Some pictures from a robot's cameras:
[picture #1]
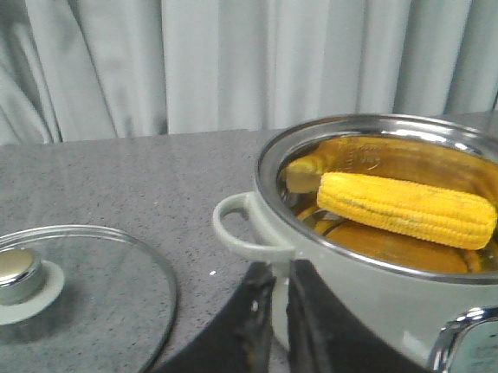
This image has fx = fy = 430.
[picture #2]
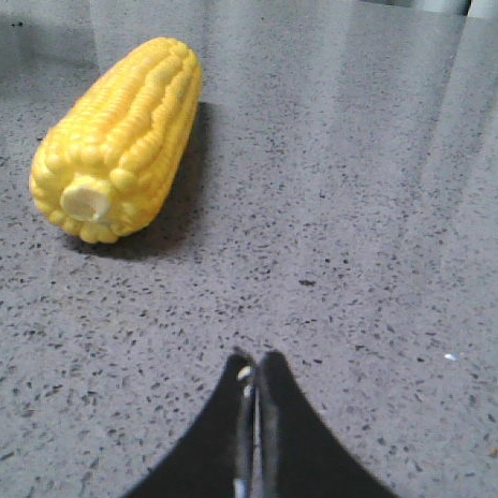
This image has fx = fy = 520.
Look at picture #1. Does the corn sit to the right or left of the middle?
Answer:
Right.
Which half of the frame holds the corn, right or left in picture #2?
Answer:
Left.
